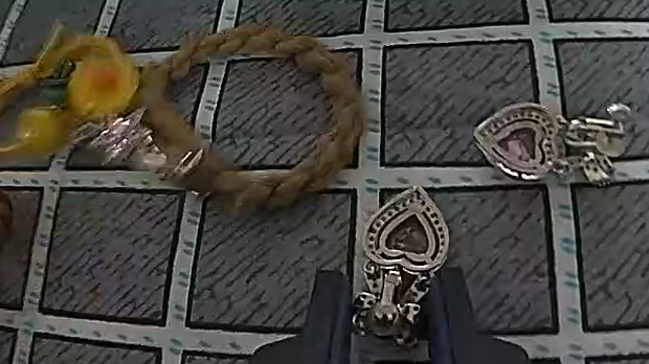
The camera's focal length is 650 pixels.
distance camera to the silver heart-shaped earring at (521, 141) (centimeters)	14
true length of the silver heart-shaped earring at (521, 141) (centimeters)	3
